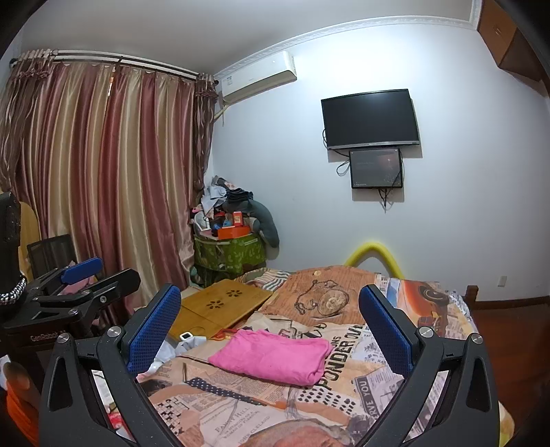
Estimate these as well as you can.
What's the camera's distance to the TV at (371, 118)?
Its depth is about 1.28 meters.
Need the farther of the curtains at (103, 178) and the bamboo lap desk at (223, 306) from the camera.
That's the curtains.
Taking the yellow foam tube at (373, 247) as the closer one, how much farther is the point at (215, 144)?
About 0.79 meters.
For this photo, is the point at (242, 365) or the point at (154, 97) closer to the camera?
Pretty sure it's the point at (242, 365).
